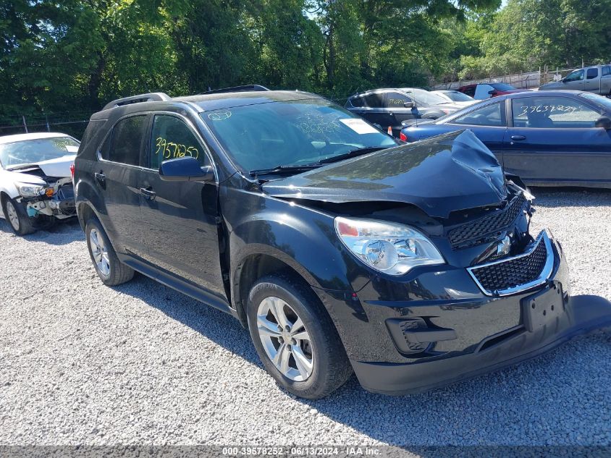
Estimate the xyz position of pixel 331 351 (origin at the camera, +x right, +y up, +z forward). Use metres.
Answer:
(0.14, -0.66, 2.81)

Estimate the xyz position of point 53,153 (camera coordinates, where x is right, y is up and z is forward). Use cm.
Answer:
(-447, 134, 921)

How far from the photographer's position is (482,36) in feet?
222

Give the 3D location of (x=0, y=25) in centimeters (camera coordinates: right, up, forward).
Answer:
(-953, 635, 1621)

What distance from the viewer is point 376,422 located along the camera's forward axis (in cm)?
288

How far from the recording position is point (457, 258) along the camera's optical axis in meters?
2.60

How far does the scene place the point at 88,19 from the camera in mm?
17089

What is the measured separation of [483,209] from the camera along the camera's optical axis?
9.33 ft

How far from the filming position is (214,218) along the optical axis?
3.47m

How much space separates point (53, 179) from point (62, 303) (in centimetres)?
387

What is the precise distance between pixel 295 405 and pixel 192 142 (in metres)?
1.99

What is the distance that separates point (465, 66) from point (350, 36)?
31900mm

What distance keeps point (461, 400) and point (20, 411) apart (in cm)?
279

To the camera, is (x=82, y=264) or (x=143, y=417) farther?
(x=82, y=264)

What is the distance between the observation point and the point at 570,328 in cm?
305

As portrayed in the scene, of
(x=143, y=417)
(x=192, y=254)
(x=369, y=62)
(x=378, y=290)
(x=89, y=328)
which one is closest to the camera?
(x=378, y=290)

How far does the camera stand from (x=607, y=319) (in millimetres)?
3232

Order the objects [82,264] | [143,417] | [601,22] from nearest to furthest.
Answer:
[143,417] < [82,264] < [601,22]

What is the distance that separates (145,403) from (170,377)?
1.02 ft

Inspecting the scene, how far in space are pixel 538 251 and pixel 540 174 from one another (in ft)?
15.0

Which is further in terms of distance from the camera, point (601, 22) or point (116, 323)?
point (601, 22)

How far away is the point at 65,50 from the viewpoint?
16.7 metres

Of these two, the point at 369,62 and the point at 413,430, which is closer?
the point at 413,430
